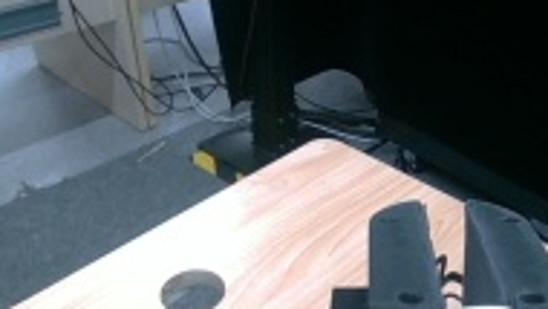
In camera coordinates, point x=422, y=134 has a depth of 5.3 ft.
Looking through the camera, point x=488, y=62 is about 4.5 ft away.
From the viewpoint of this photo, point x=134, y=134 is 6.1 ft away.
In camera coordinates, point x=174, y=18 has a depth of 6.8 ft.
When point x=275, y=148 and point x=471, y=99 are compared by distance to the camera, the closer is point x=471, y=99.
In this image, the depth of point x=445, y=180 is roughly 5.3 ft.
